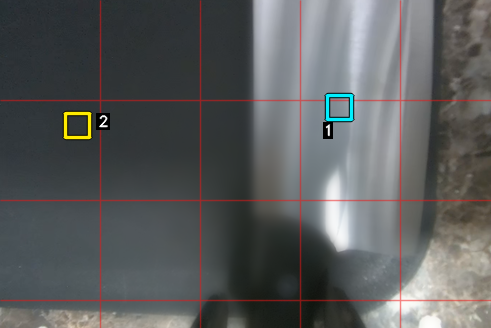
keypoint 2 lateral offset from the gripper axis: left by 3.4 inches
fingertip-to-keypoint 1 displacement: right by 1.1 inches; up by 2.6 inches; forward by 1.3 inches
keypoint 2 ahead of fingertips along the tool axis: 1.7 inches
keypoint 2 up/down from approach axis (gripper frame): up by 2.2 inches
